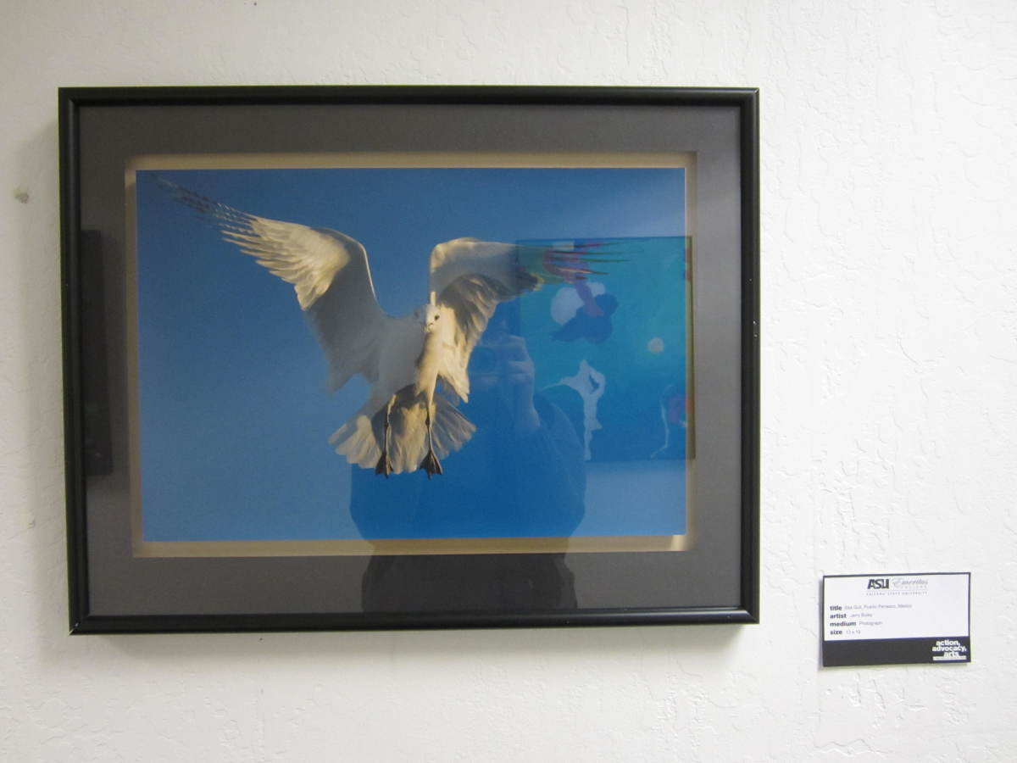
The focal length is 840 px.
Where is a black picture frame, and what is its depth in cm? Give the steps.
Position in the image: (456, 575)
Edges: (64, 361), (756, 351)
Span in pixels = √((756 - 64)² + (361 - 351)²) = 692 px
True span ≈ 54.9 cm
Distance from the camera = focal length · true span / span in pixels = 840 · 54.9 / 692 = 66.6 cm
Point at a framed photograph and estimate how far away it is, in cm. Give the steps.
Position in the image: (411, 356)
Edges: (65, 361), (757, 356)
Span in pixels = √((757 - 65)² + (361 - 356)²) = 692 px
True span ≈ 55.0 cm
Distance from the camera = focal length · true span / span in pixels = 840 · 55.0 / 692 = 66.8 cm
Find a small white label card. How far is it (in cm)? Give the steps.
Position in the image: (896, 619)
Edges: (823, 621), (970, 615)
Span in pixels = √((970 - 823)² + (621 - 615)²) = 147 px
True span ≈ 12.3 cm
Distance from the camera = focal length · true span / span in pixels = 840 · 12.3 / 147 = 70.3 cm
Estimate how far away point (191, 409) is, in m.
0.666
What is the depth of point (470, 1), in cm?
67.9
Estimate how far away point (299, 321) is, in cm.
66.8
